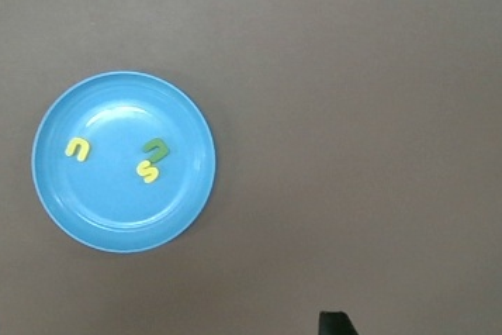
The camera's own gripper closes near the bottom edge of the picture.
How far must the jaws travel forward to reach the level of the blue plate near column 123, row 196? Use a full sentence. In the gripper's forward direction, the gap from the tips to the blue plate near column 123, row 196 measures 43.9 cm.
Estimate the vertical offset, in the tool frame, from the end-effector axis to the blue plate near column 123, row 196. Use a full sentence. The TCP, moving up or down in the tool frame to center on the blue plate near column 123, row 196, needs to go 6.4 cm down.
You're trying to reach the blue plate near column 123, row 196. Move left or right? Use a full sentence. With respect to the fingers, the blue plate near column 123, row 196 is located on the left.
